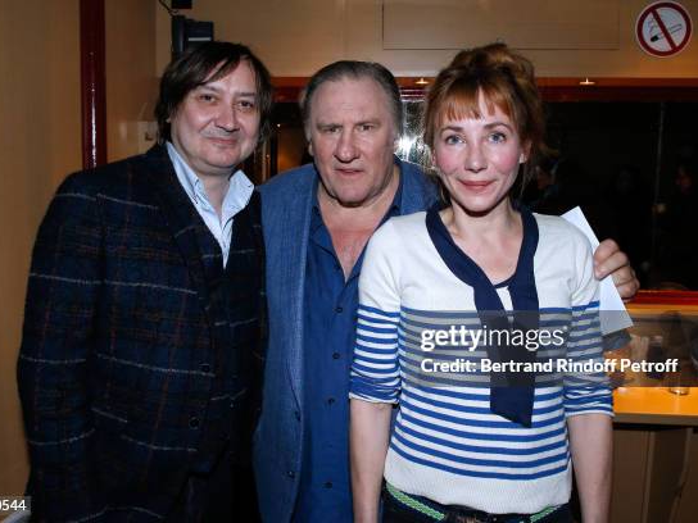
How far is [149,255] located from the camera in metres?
1.41

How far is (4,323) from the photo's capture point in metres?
2.40

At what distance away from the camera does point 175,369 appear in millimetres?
1428

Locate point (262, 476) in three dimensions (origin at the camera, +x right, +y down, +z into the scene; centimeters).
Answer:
(-25, 61, 176)

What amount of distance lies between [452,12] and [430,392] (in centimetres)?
341

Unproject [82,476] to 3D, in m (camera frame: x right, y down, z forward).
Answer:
(-0.60, 0.48, 1.37)

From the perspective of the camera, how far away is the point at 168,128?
1.69 meters

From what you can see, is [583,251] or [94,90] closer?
[583,251]

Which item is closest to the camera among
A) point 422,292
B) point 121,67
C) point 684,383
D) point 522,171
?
point 422,292

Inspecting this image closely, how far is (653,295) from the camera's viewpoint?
4.25 m

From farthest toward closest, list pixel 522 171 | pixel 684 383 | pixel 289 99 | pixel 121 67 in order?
1. pixel 289 99
2. pixel 121 67
3. pixel 684 383
4. pixel 522 171

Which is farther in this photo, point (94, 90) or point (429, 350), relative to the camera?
point (94, 90)

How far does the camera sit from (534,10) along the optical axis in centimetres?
398

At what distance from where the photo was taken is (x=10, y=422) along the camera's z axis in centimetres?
245

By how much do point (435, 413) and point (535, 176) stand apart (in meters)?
0.67

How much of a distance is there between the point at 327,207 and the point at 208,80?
0.50 metres

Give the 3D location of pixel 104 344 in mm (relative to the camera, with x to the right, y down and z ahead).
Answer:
(-565, 191, 1416)

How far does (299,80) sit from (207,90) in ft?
8.83

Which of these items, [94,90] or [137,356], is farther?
[94,90]

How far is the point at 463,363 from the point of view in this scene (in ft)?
4.02

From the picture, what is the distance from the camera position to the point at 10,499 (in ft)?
8.04

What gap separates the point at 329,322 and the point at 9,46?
1766mm

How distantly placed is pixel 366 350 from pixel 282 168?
3.13 meters
